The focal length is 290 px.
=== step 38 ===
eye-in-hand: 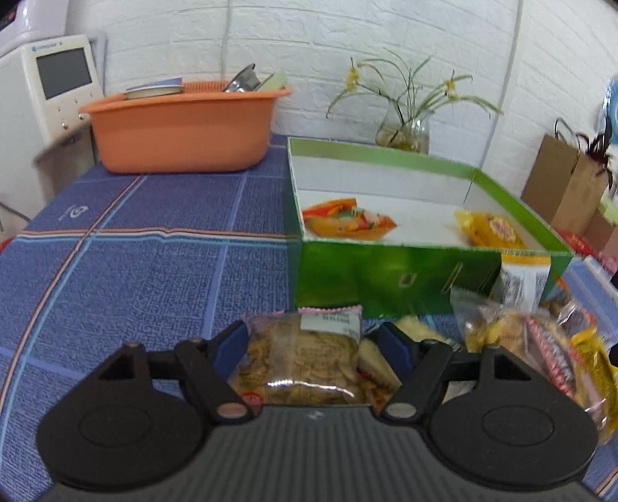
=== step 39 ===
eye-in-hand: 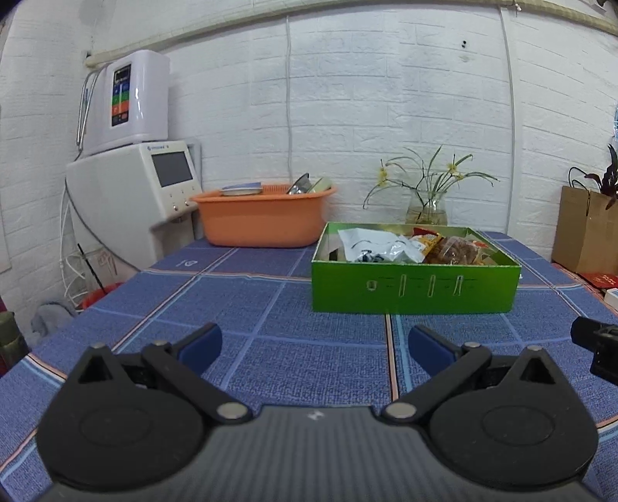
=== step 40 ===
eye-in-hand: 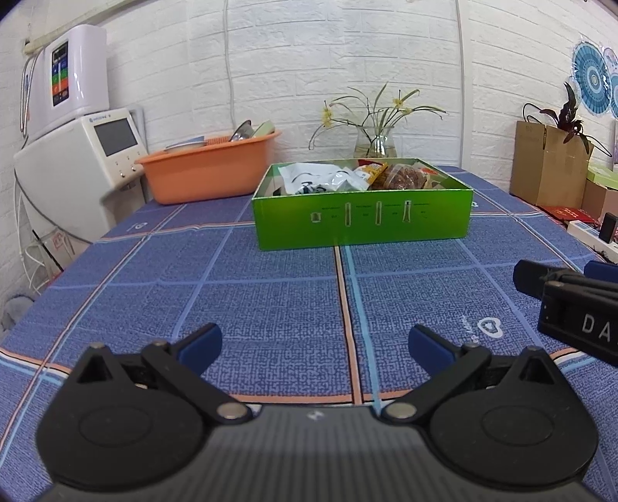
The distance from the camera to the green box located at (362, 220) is 33.4 cm.
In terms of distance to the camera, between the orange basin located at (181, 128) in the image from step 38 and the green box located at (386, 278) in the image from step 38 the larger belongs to the orange basin.
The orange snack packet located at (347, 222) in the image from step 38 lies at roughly 26.4 cm from the camera.
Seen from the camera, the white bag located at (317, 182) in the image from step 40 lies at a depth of 32.7 cm.
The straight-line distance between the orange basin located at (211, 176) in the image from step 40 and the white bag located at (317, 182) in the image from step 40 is 30.0 cm.
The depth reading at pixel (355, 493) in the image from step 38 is 3.6 cm.
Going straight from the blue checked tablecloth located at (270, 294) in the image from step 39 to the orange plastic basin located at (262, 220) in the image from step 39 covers 21.1 cm.
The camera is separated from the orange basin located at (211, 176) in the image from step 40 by 52.7 cm.
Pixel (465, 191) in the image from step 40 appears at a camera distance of 31.8 cm.
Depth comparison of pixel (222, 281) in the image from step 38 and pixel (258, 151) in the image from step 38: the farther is pixel (258, 151) in the image from step 38.
